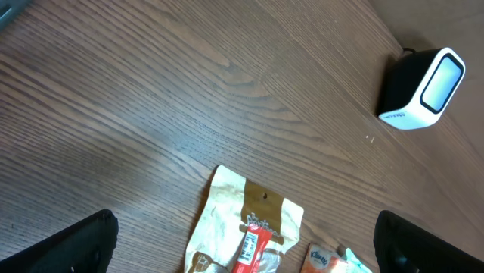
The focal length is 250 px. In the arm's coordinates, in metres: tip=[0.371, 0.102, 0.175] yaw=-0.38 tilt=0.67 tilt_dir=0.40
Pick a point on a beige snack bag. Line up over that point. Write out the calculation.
Beige snack bag: pixel (243, 204)
Going straight down, the gripper lands at: (155, 167)
Offset right in the image ≈ 0.094 m
Offset up in the image ≈ -0.046 m
Image right, in the arm's axes = (cos(yaw), sin(yaw)) = (cos(-0.38), sin(-0.38)) = (0.929, -0.371)
Image up, in the arm's axes = (-sin(yaw), cos(yaw)) = (0.371, 0.929)
Move = offset right × image right + offset up × image up = 0.094 × (0.929, -0.371) + (-0.046) × (0.371, 0.929) = (0.070, -0.078) m
Goal = tip + move = (0.371, 0.102) + (0.070, -0.078) = (0.441, 0.024) m
Length of the move = √(0.070² + (-0.078)²) = 0.105 m
Lined up before the move (within 0.02 m)? 0.105 ≥ 0.02, so no
